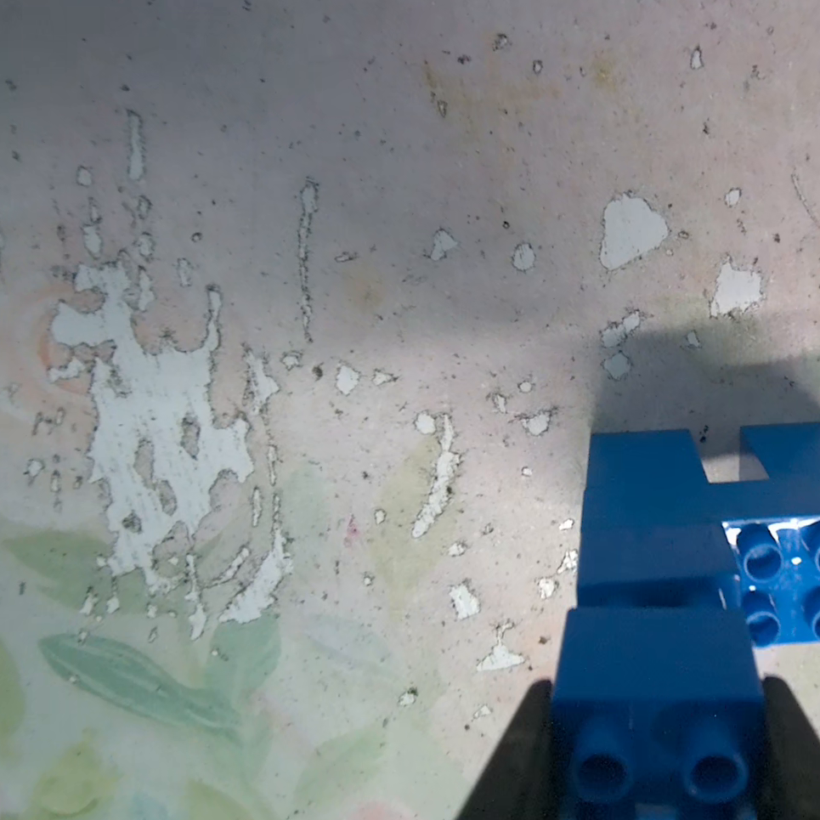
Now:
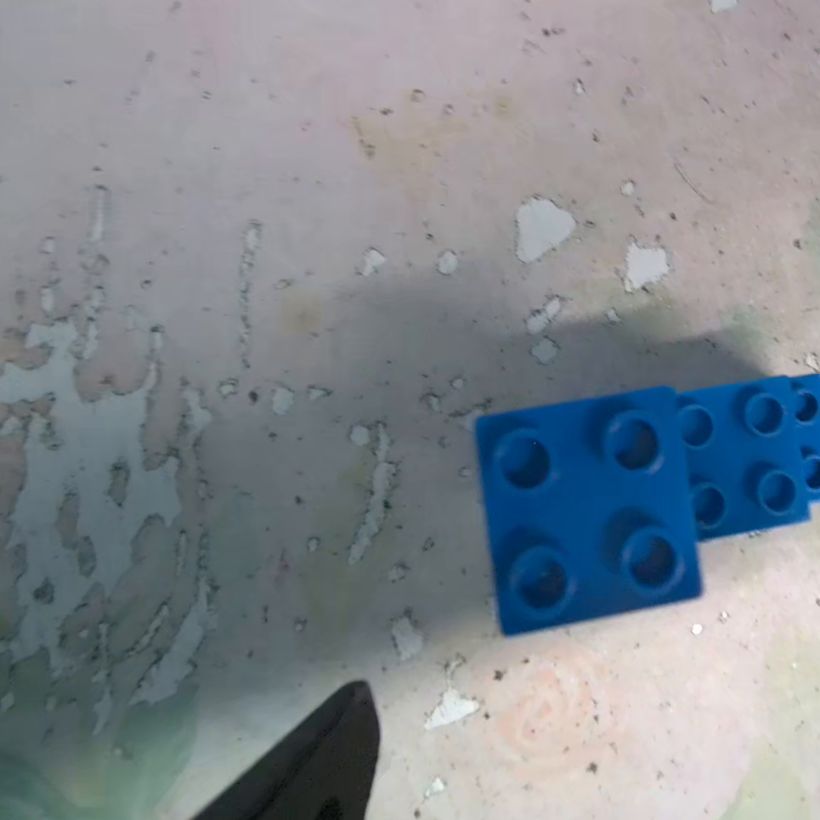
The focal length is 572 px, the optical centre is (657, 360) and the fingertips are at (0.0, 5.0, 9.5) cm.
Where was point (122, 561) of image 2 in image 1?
[202, 506]
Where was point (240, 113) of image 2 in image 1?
[289, 36]
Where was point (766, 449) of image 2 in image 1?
out of view
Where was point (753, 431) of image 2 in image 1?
out of view
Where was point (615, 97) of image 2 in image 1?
[738, 77]
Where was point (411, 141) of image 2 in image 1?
[491, 103]
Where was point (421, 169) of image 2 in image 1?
[500, 140]
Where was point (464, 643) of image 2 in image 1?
[514, 612]
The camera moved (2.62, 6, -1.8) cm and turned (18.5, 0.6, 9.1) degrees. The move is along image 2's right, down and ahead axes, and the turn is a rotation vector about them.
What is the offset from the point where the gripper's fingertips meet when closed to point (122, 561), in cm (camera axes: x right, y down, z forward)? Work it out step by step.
Same point in image 1: (202, 506)
Lens distortion: small
Corrected for the turn = (202, 506) rotated by (-18.5, -0.6, -9.1) degrees = (159, 822)
Shift in y = 822 - 561 = 261 px
Pixels from centre = 822 - 360 = 462 px
Depth = (focal length * move down - pixels from centre * move ahead) / shift = (572 * 6 - 462 * (-1.8)) / 261 = (3432 - (-831.6)) / 261 = 4263.6 / 261 = 16.3 cm
Right of the camera: about -15.3 cm
Down from the camera: about 5.3 cm
From the fingertips = (right, down, depth) - fingertips = (-15.3, 5.3, 16.3) - (0.0, 5.0, 9.5) = (-15.3, 0.3, 6.8) cm
Between the fingers? no
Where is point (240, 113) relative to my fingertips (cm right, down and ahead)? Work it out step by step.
Same point in image 1: (289, 36)
Lens distortion: small
Corrected for the turn = (289, 36) rotated by (-18.5, -0.6, -9.1) degrees = (290, 301)
Shift in y = 301 - 113 = 188 px
Pixels from centre = 301 - 360 = -59 px
Depth = (focal length * move down - pixels from centre * move ahead) / shift = (572 * 6 - (-59) * (-1.8)) / 188 = (3432 - 106.2) / 188 = 3325.8 / 188 = 17.7 cm
Right of the camera: about -12.9 cm
Down from the camera: about -7.2 cm
From the fingertips = (right, down, depth) - fingertips = (-12.9, -7.2, 17.7) - (0.0, 5.0, 9.5) = (-12.9, -12.2, 8.2) cm
Between the fingers? no
